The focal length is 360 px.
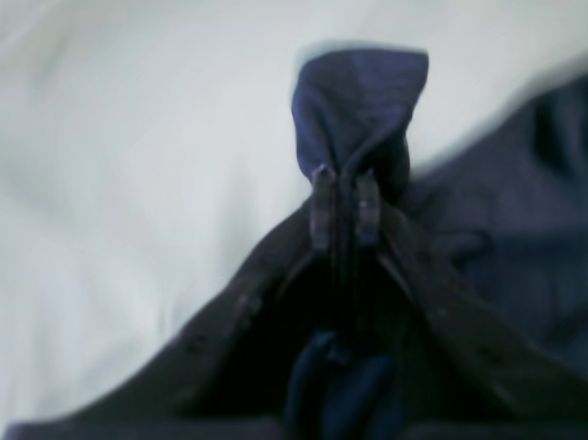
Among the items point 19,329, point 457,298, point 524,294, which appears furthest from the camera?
point 19,329

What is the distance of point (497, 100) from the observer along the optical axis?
0.192 metres

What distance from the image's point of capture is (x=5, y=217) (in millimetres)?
251

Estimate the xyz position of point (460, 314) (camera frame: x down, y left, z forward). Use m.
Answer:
(0.017, -0.030, 0.062)

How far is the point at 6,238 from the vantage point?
249mm

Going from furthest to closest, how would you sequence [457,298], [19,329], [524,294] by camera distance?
[19,329]
[524,294]
[457,298]

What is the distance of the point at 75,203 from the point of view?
242 mm

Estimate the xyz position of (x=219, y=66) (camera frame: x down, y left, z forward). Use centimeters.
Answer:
(-9.4, 4.4, 23.2)

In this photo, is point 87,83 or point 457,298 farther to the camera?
point 87,83

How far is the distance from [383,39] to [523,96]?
8.7 centimetres

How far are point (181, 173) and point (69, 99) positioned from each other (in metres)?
0.092

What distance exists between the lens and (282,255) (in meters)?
0.089

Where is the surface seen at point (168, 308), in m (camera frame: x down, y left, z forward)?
(0.052, 0.071, 0.222)

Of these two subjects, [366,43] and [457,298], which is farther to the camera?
[366,43]

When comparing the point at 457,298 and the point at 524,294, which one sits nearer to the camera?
the point at 457,298

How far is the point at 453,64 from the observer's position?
20.0 centimetres

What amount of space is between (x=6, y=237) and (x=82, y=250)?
51 millimetres

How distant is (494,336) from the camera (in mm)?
57

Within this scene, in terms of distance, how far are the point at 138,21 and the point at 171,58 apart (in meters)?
0.035

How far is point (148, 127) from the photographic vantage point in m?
0.238

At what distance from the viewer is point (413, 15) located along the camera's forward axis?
208mm

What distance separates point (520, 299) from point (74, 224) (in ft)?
0.851

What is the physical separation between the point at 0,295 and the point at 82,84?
139mm
